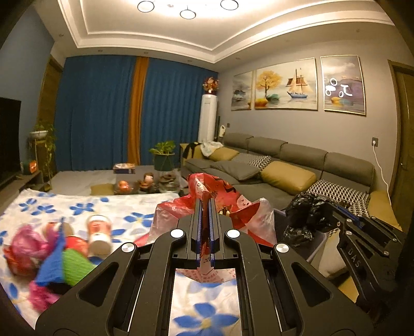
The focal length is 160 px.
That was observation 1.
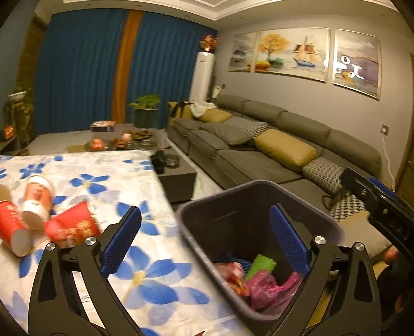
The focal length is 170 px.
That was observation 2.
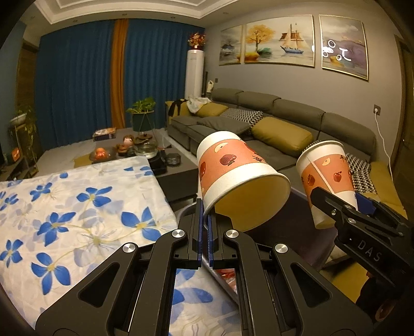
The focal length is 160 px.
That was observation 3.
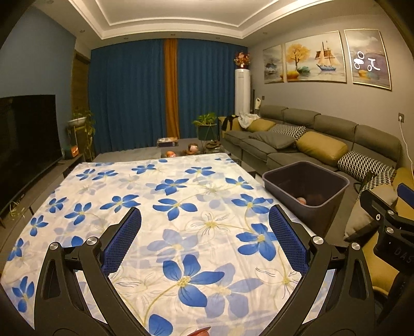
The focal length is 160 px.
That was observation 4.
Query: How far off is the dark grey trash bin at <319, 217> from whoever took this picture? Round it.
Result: 0.3 m
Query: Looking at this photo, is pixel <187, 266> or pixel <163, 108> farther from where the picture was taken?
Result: pixel <163, 108>
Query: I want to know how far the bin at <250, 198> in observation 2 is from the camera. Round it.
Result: 0.4 m
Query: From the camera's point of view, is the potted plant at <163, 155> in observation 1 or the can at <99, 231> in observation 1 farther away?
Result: the potted plant
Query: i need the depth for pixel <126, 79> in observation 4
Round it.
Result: 2.6 m
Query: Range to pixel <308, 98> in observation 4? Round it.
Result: 1.9 m
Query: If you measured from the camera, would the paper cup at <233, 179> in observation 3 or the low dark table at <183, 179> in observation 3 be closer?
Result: the paper cup
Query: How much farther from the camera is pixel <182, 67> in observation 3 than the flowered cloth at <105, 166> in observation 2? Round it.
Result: 2.5 m
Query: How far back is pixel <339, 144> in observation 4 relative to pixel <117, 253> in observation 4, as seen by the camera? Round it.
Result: 1.2 m
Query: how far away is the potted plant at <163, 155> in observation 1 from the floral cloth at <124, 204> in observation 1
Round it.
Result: 0.9 m
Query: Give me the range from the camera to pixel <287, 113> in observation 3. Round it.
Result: 1.6 m
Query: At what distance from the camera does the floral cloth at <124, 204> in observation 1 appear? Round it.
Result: 0.5 m
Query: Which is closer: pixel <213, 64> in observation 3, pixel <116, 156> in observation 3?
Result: pixel <116, 156> in observation 3
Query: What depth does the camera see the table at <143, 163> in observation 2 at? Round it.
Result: 0.5 m
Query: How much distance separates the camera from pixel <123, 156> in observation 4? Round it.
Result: 2.8 m
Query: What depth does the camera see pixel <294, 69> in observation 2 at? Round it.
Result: 1.6 m
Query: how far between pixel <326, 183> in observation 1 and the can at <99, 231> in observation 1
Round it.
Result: 1.7 m
